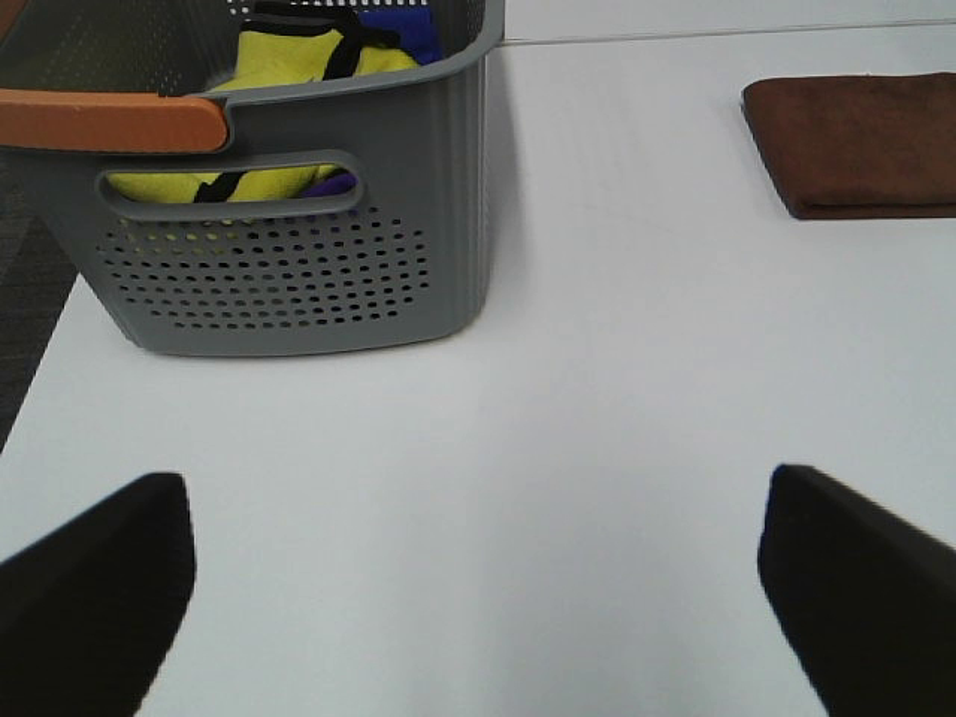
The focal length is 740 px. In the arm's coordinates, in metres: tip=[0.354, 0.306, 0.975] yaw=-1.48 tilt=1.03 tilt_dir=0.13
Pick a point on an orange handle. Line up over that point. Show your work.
Orange handle: at (112, 121)
Going straight down, the gripper lands: below the image
Offset right in the image ≈ -0.146 m
Offset up in the image ≈ 0.195 m
Image right, in the arm's axes = (cos(yaw), sin(yaw)) = (cos(-1.48), sin(-1.48)) = (0.091, -0.996)
Image up, in the arm's axes = (-sin(yaw), cos(yaw)) = (0.996, 0.091)
Move = offset right · image right + offset up · image up = -0.146 · (0.091, -0.996) + 0.195 · (0.996, 0.091) = (0.181, 0.163) m
Target = tip + move = (0.354, 0.306) + (0.181, 0.163) = (0.535, 0.469) m
Length of the move = √(0.181² + 0.163²) = 0.244 m
Lined up before moving (within 0.02 m)? 0.244 ≥ 0.02, so no
